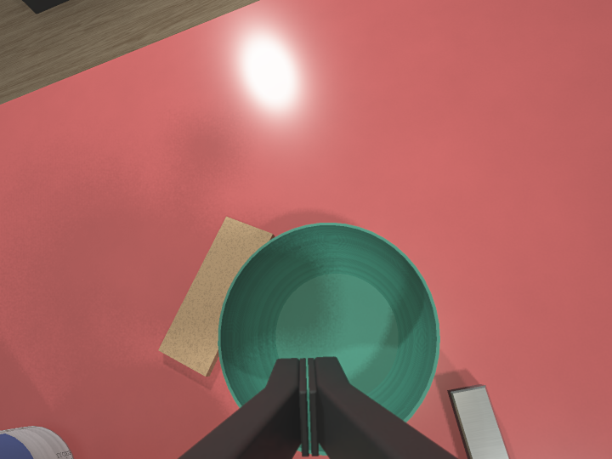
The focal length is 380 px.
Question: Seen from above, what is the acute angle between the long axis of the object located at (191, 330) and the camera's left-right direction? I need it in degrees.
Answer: 66°

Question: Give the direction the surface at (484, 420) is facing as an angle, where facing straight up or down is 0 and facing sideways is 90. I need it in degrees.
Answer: 0°

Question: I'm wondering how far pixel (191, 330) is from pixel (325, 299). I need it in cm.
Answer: 7.7 cm

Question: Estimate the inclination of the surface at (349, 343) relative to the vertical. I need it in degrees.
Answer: 90°

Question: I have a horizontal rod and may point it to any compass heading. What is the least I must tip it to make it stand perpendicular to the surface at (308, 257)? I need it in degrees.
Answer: 29°

